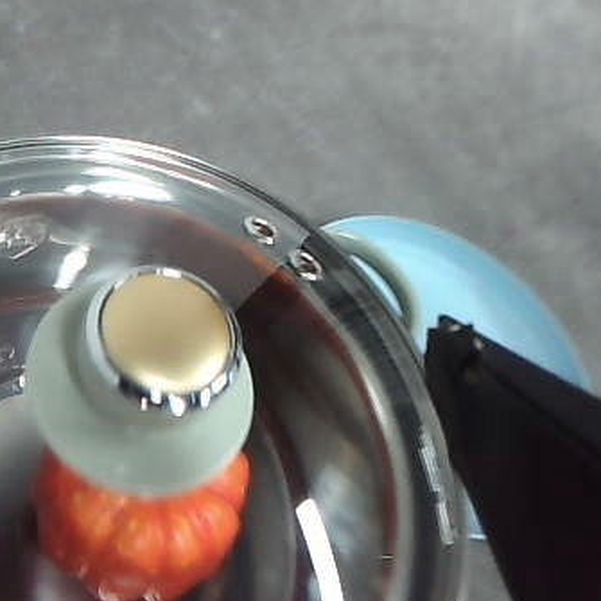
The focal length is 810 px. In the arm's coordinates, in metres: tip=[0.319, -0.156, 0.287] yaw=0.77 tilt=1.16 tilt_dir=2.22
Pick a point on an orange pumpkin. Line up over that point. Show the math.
Orange pumpkin: at (135, 548)
Going straight down, the gripper lands: below the image
Gap right in the image ~ 0.025 m
Gap up in the image ~ 0.034 m
Image right, in the arm's axes = (cos(yaw), sin(yaw)) = (cos(0.77), sin(0.77)) = (0.718, 0.696)
Image up, in the arm's axes = (-sin(yaw), cos(yaw)) = (-0.696, 0.718)
Move = gap right * image right + gap up * image up = 0.025 * (0.718, 0.696) + 0.034 * (-0.696, 0.718) = (-0.006, 0.042) m
Target = tip + move = (0.319, -0.156) + (-0.006, 0.042) = (0.313, -0.114) m
Distance to move = sqrt((-0.006)**2 + 0.042**2) = 0.042 m
Lined up to begin with (within 0.02 m)? 0.042 >= 0.02, so no
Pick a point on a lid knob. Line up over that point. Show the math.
Lid knob: at (164, 338)
Going straight down, the gripper lands: below the image
Gap right in the image ~ 0.013 m
Gap up in the image ~ 0.056 m
Image right, in the arm's axes = (cos(yaw), sin(yaw)) = (cos(0.77), sin(0.77)) = (0.718, 0.696)
Image up, in the arm's axes = (-sin(yaw), cos(yaw)) = (-0.696, 0.718)
Move = gap right * image right + gap up * image up = 0.013 * (0.718, 0.696) + 0.056 * (-0.696, 0.718) = (-0.030, 0.049) m
Target = tip + move = (0.319, -0.156) + (-0.030, 0.049) = (0.289, -0.107) m
Distance to move = sqrt((-0.030)**2 + 0.049**2) = 0.057 m
Lined up to begin with (within 0.02 m)? 0.057 >= 0.02, so no
